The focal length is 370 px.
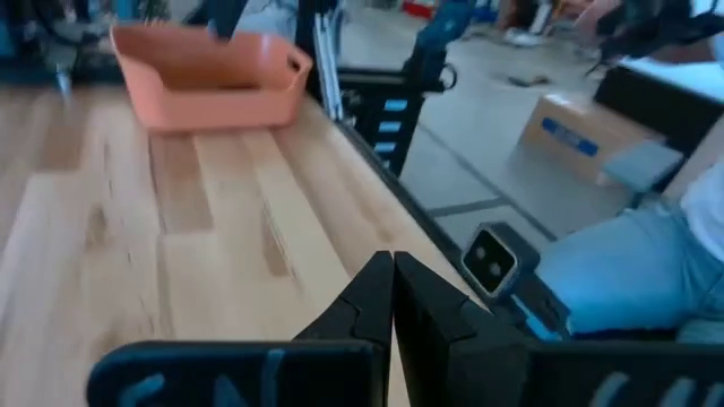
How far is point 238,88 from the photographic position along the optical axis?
514 mm

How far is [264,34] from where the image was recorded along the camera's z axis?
49.5 cm

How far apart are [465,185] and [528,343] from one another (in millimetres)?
2174

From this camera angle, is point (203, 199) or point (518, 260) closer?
point (518, 260)

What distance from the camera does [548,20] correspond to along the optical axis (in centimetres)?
507.0

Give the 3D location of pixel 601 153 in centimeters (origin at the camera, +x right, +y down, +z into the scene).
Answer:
(149.4, -33.8, 229.2)

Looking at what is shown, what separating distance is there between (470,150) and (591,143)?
75.8 cm

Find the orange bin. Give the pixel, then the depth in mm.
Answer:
(216, 72), 493 mm

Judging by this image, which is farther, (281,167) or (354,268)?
(281,167)

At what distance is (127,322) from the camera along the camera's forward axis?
8.66 inches

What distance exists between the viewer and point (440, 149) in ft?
8.059

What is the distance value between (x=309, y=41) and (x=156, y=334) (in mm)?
455

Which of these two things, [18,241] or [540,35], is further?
[540,35]

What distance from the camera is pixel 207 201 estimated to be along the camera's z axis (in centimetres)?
32.4

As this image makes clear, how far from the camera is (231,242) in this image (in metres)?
0.290

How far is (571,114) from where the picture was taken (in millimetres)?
2465

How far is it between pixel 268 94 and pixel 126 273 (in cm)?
25.2

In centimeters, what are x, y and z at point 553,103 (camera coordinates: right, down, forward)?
(134.9, -73.6, 259.3)
